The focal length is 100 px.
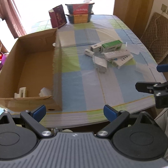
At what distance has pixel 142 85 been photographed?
0.471 ft

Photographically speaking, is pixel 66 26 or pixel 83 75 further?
pixel 66 26

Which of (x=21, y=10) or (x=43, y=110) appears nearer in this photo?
(x=43, y=110)

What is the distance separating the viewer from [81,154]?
43 mm

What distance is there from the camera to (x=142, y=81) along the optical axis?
0.38 metres

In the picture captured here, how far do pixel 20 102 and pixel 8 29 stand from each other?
56.35 inches

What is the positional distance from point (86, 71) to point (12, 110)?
33.9cm

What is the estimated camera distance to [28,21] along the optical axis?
136.0 cm

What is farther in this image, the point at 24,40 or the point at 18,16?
the point at 18,16

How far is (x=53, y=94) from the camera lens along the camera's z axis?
0.22 m

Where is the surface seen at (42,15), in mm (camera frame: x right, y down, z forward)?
(-772, -1353, 1396)

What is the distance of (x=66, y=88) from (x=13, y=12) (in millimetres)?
1620

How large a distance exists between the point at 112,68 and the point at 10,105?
427 millimetres

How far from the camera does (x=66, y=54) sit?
45.5 centimetres

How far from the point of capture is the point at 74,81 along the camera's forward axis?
1.241 feet

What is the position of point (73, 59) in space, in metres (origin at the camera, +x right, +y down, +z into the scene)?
(-0.048, -0.117, 0.438)

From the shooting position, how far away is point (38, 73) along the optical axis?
0.39m
